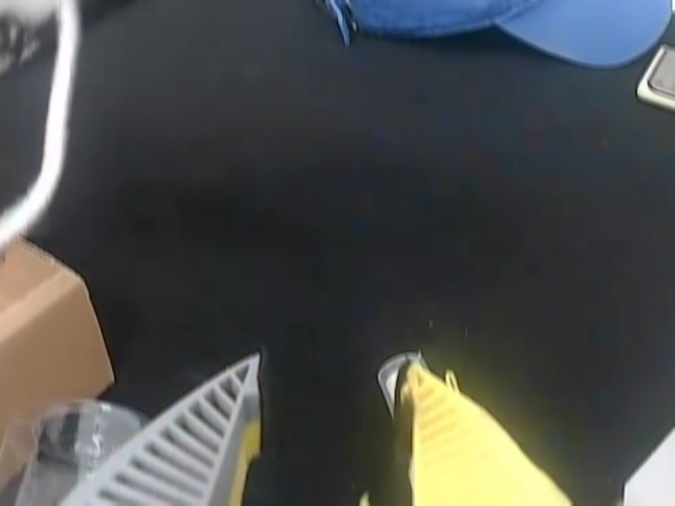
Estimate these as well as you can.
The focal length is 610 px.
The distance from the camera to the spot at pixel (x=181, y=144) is 0.346 metres.
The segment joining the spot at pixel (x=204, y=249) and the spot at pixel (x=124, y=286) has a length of 0.039 metres.
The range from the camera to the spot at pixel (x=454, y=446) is 0.102 metres.
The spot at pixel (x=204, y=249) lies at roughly 0.283 metres from the camera.
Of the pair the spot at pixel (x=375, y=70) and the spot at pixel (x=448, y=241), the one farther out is the spot at pixel (x=375, y=70).
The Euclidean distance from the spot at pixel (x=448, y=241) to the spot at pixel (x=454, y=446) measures 0.201 metres.
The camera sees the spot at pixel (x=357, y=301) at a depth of 0.264 metres.
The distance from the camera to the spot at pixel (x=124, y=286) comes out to 0.263 metres.
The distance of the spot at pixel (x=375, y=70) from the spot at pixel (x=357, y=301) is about 0.218 metres.
